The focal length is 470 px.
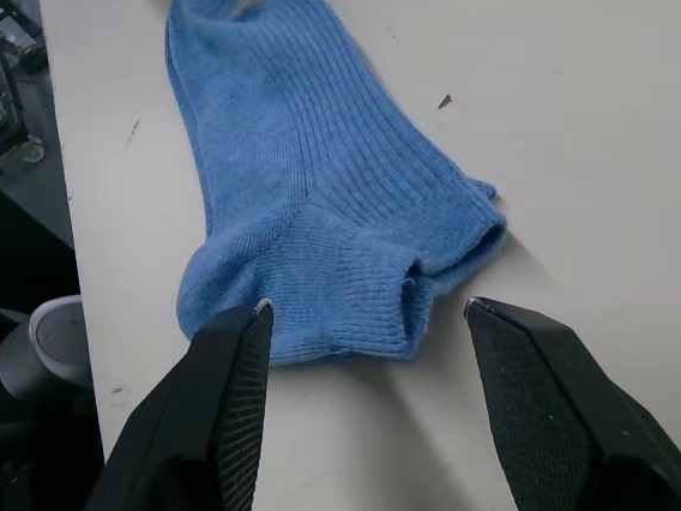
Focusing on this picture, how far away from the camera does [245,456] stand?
7.3 cm

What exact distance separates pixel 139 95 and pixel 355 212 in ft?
0.49

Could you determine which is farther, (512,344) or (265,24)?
(265,24)

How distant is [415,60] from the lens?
0.589ft

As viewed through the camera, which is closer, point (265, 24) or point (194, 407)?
point (194, 407)

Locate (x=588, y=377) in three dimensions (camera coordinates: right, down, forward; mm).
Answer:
(36, 18, 68)

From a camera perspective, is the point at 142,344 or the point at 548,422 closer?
the point at 548,422

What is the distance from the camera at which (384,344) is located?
0.13m

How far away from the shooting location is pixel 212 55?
217 millimetres

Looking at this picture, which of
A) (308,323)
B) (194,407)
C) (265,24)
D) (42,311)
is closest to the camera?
(194,407)

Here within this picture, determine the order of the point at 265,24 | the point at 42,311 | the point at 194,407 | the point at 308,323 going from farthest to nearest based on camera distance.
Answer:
the point at 42,311 > the point at 265,24 > the point at 308,323 > the point at 194,407

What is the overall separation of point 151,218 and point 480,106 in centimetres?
13.6

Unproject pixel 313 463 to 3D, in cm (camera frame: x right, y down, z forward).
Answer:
(-0.8, 5.8, 12.8)

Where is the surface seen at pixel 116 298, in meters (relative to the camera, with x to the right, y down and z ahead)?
(-0.088, 0.017, 0.181)

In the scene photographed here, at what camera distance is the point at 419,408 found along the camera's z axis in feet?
0.41

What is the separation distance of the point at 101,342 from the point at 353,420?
0.10 metres

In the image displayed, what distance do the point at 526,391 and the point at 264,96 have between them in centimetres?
16.1

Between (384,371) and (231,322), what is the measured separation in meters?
0.06

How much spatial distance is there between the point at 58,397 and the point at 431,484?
0.30m

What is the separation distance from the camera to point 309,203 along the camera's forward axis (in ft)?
0.55

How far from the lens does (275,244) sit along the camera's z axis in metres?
0.16

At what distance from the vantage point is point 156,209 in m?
0.20

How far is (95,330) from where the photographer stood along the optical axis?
0.18 meters
